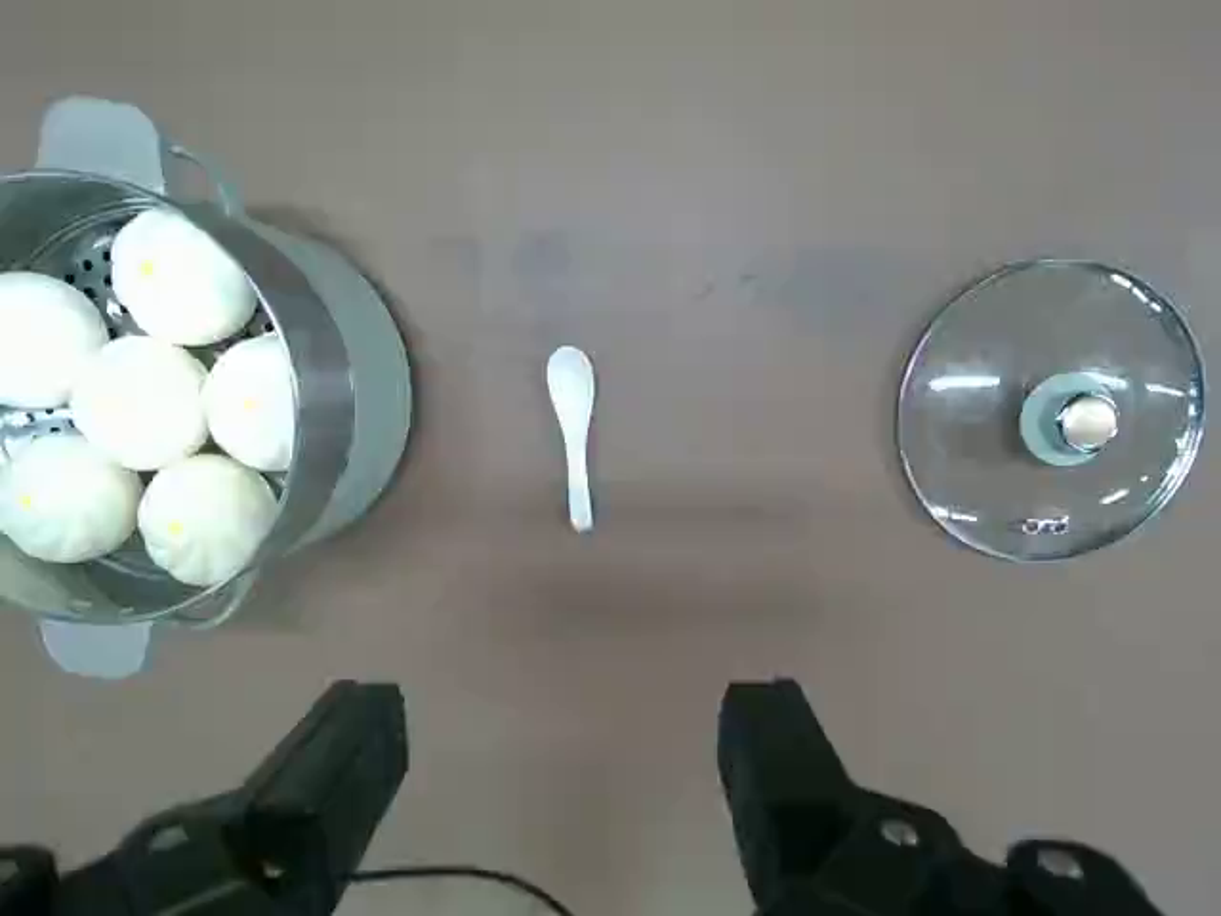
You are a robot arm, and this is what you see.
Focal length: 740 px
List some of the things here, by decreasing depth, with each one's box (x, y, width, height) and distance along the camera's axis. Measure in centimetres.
1. white spoon: [546, 345, 49, 187]; 57.9 cm
2. glass pot lid: [897, 261, 309, 300]; 51.6 cm
3. white steamed bun: [137, 454, 140, 132]; 42.5 cm
4. white steamed bun: [0, 433, 141, 130]; 42.4 cm
5. white steamed bun: [71, 336, 137, 135]; 41.8 cm
6. white steamed bun: [0, 271, 109, 137]; 41.8 cm
7. white steamed bun: [204, 334, 92, 137]; 41.3 cm
8. white steamed bun: [111, 210, 145, 137]; 40.4 cm

